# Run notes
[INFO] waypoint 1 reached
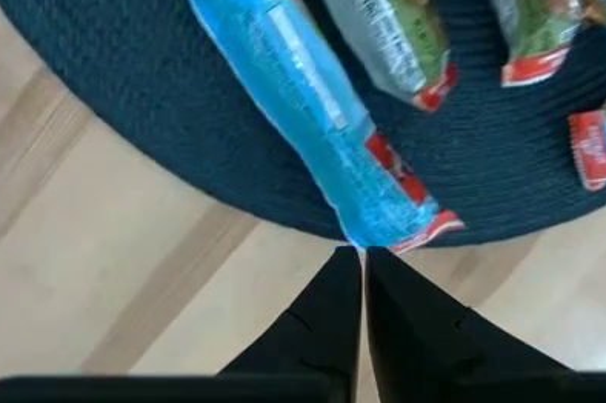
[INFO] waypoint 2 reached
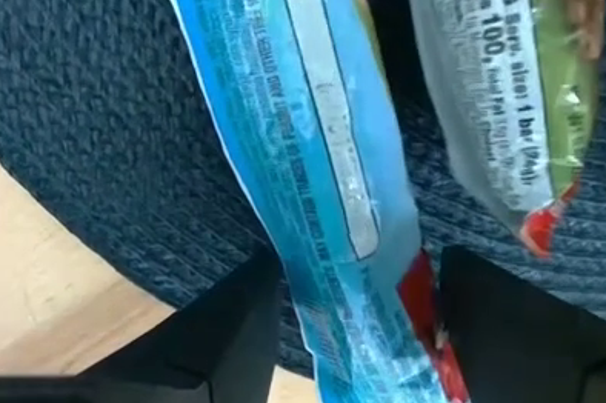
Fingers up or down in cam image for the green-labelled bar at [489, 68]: Up.
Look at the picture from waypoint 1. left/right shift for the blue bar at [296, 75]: 20 mm left.
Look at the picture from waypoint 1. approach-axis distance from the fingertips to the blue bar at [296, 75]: 73 mm.
